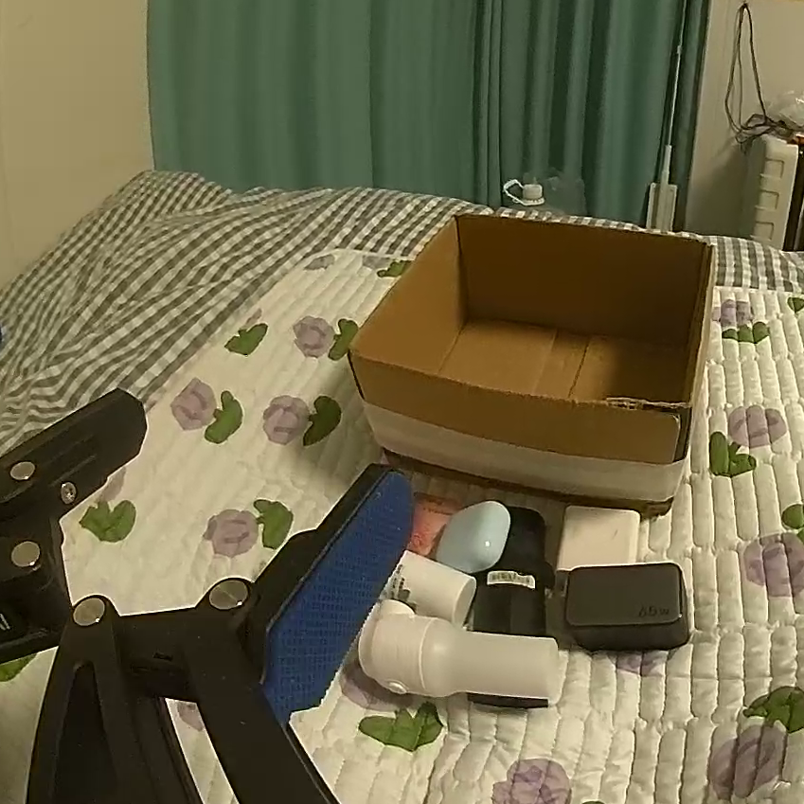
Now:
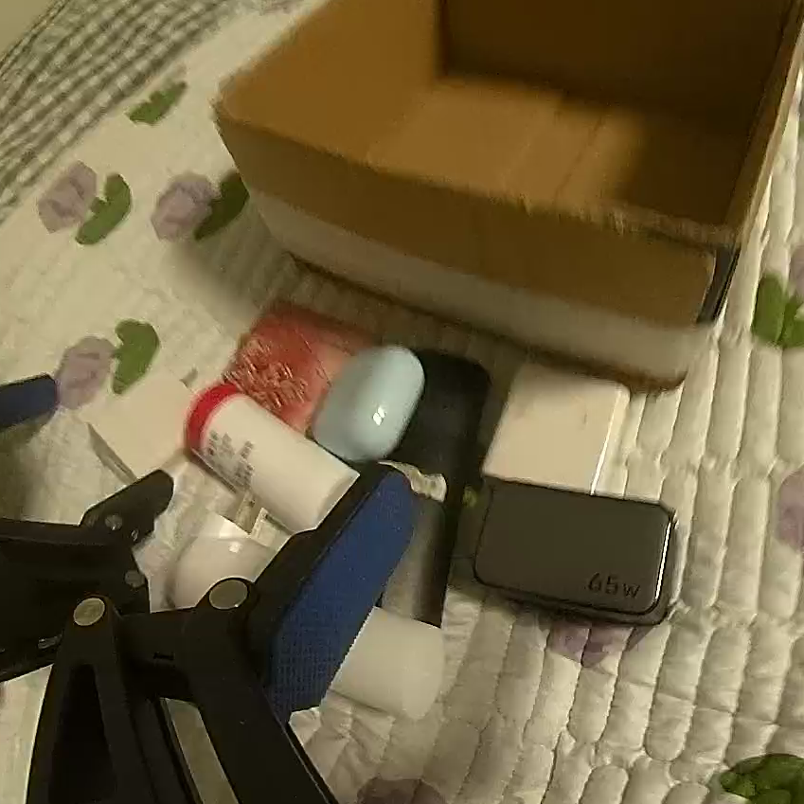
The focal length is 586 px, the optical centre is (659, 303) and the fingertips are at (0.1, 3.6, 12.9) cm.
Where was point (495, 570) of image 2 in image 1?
[579, 618]
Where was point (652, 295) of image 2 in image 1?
[643, 446]
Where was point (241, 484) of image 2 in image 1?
[404, 598]
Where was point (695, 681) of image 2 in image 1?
[715, 666]
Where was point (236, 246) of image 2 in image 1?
[338, 449]
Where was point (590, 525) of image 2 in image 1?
[631, 580]
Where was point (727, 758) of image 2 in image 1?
[745, 702]
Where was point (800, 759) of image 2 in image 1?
[791, 687]
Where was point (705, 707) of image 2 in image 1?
[725, 679]
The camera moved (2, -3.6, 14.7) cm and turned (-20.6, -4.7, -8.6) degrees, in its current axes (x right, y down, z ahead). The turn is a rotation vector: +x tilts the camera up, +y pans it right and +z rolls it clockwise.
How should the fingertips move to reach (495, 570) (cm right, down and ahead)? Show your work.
Match in image 1: (579, 618)
Lens distortion: too large to triangulate
Depth ≈ 17.5 cm
Right of the camera ≈ -5.4 cm
Down from the camera ≈ 8.9 cm
From the fingertips = (right, down, depth) - fingertips = (-5.4, 8.9, 17.5) - (0.1, 3.6, 12.9) = (-5.5, 5.3, 4.6) cm
Between the fingers? no
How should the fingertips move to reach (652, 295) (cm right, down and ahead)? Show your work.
Match in image 1: (643, 446)
Lens distortion: too large to triangulate
Depth ≈ 18.3 cm
Right of the camera = (x - centre x) * depth / focal length = (652 - 659) * 18.3 / 586 = -0.2 cm
Down from the camera = (y - centre y) * depth / focal length = (295 - 303) * 18.3 / 586 = -0.2 cm
From the fingertips = (right, down, depth) - fingertips = (-0.2, -0.2, 18.3) - (0.1, 3.6, 12.9) = (-0.3, -3.8, 5.4) cm
Between the fingers? no
